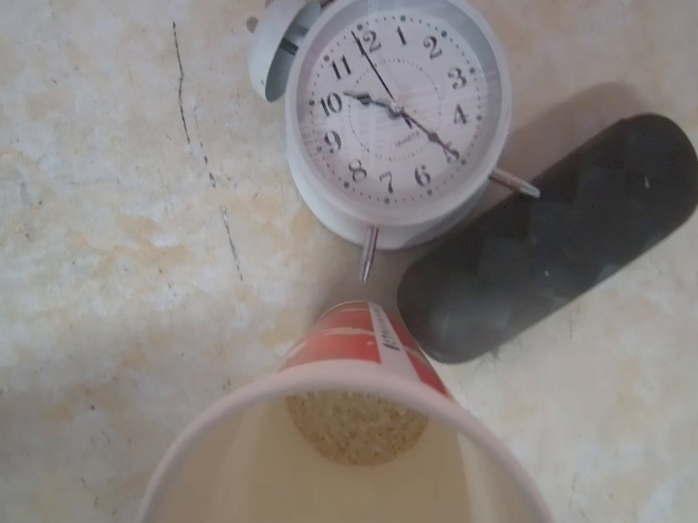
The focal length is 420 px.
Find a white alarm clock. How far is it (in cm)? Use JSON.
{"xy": [386, 68], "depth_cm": 19.7}
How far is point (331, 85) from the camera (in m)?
0.198
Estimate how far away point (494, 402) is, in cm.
24.7
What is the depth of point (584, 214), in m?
0.205
